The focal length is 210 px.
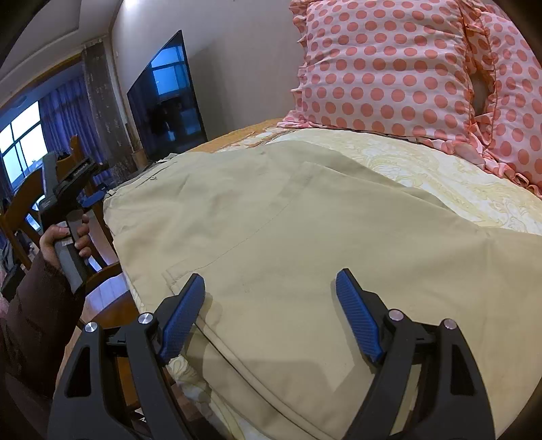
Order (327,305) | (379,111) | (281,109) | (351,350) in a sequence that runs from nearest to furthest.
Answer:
(351,350) → (327,305) → (379,111) → (281,109)

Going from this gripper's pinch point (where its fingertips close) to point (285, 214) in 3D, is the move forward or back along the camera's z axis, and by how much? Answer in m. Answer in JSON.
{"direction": "forward", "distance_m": 0.056}

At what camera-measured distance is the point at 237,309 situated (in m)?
0.117

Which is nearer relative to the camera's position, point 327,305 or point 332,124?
point 327,305

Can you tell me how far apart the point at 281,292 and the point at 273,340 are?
0.032m

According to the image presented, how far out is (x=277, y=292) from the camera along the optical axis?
0.408 ft

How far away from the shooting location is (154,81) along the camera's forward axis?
85.7 centimetres

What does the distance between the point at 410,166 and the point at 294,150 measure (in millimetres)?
166

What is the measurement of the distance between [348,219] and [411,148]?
0.826ft

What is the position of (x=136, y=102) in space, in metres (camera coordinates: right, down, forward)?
(-1.083, -0.940, 1.206)

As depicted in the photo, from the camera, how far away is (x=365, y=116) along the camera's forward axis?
363mm

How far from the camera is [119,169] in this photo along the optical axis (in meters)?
2.452

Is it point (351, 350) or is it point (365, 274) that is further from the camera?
point (365, 274)

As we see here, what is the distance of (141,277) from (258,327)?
0.363 feet

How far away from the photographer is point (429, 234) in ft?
0.428

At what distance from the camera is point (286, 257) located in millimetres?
146

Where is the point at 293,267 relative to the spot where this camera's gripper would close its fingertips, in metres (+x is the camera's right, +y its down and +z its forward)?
(0.013, -0.005, 0.010)

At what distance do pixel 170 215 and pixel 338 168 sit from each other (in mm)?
194

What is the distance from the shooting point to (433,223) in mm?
137

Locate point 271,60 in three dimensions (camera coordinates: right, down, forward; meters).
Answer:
(-0.002, -0.559, 0.575)

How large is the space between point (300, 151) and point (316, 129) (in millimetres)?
232

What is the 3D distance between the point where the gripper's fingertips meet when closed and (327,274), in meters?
0.035

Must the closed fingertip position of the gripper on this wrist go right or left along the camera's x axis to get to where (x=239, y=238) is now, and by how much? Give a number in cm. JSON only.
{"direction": "left", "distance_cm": 2.8}

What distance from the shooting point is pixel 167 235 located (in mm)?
188

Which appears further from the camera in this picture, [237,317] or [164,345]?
[237,317]

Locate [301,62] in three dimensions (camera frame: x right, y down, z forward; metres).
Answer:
(0.093, -0.494, 0.511)

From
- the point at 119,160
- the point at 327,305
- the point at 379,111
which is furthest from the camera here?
the point at 119,160
